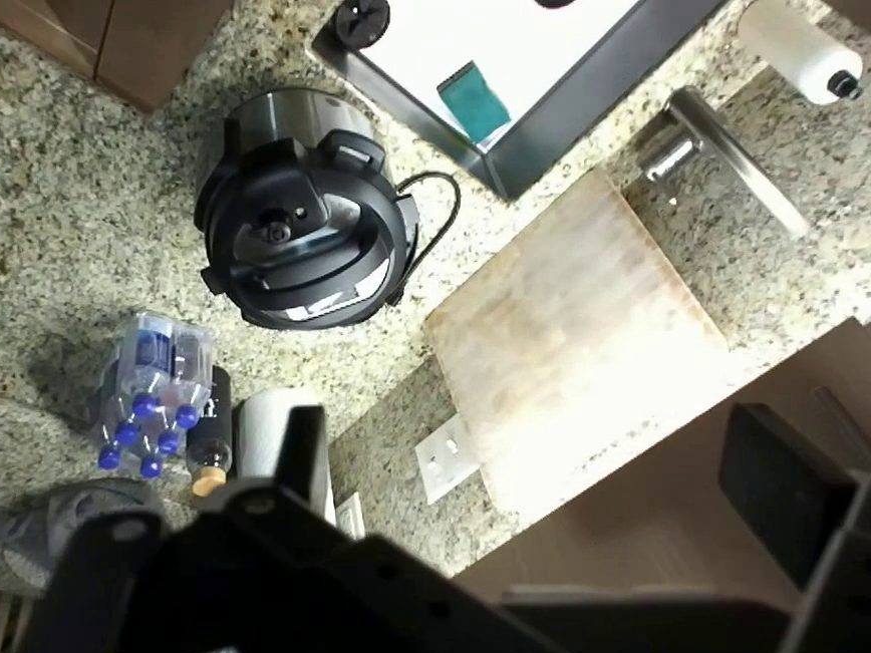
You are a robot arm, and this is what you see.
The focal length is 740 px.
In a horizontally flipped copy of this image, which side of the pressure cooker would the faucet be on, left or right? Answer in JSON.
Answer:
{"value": "left"}
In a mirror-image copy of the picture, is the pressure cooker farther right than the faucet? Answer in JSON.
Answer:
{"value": "yes"}
